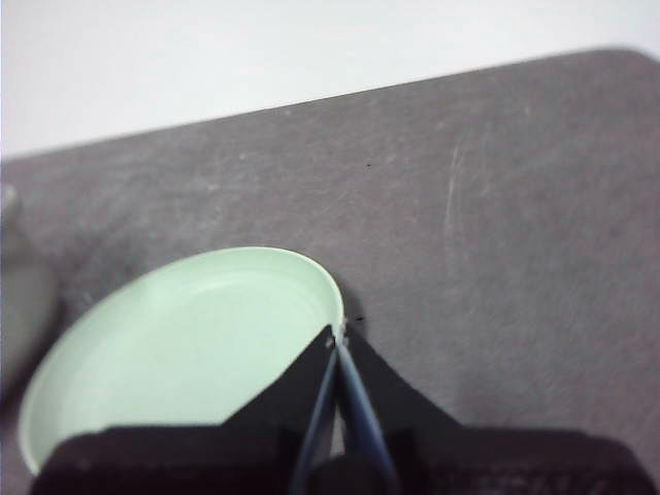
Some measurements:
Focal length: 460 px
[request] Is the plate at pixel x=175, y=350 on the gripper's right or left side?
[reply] left
